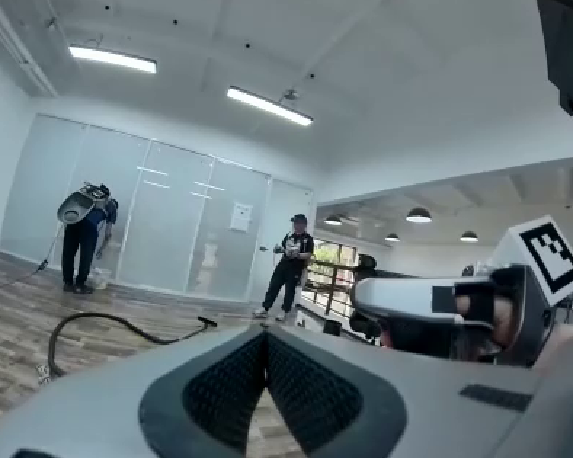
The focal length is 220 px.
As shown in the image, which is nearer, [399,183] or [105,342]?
[105,342]

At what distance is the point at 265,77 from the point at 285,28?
895 mm

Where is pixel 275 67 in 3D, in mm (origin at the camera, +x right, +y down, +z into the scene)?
(-120, -2452, 2842)

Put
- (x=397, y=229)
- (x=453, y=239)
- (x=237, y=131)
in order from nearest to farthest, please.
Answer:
(x=237, y=131) → (x=453, y=239) → (x=397, y=229)

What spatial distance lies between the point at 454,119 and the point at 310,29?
83.34 inches

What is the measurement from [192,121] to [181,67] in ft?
3.14

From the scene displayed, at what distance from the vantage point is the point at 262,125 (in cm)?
394.9

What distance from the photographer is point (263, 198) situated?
156.55 inches

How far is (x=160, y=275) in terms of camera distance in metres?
3.17

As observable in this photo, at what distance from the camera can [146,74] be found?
2.89 m

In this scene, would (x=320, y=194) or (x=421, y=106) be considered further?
(x=320, y=194)

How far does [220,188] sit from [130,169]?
153.8cm

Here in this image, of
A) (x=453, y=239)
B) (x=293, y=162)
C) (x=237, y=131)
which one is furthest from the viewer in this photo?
(x=453, y=239)

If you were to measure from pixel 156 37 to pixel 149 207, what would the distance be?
2570 mm

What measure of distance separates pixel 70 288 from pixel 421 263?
29.813 feet

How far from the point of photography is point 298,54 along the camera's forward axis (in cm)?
263.4

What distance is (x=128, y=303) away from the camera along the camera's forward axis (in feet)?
7.63

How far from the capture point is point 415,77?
264.3 centimetres

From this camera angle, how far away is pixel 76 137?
245.1 centimetres

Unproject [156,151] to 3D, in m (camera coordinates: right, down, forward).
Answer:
(-2.126, -1.263, 3.094)

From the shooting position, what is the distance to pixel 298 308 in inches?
162.36

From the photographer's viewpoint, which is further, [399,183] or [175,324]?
[399,183]

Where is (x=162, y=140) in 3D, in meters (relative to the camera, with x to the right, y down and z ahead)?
(-2.058, -1.478, 3.129)
